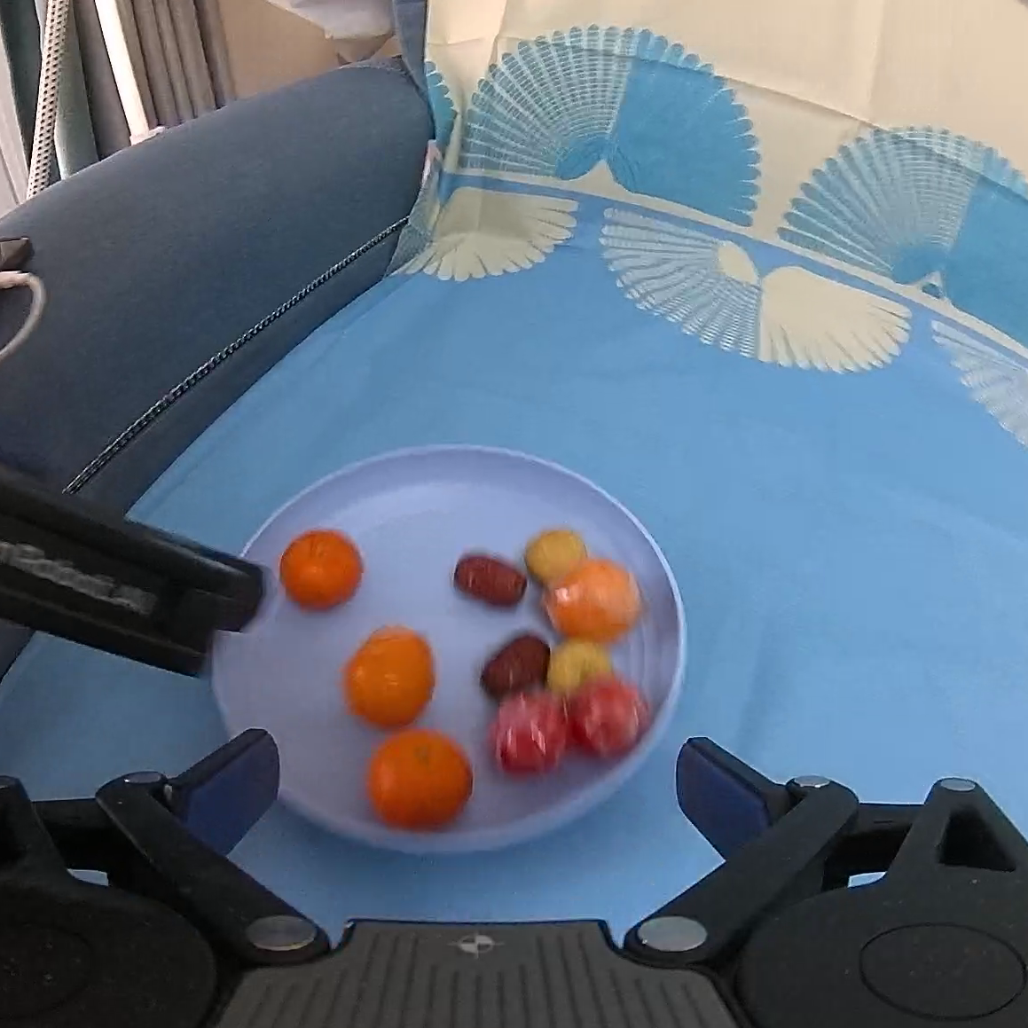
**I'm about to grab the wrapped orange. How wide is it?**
Around 3.5 cm.

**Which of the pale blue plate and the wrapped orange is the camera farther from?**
The pale blue plate.

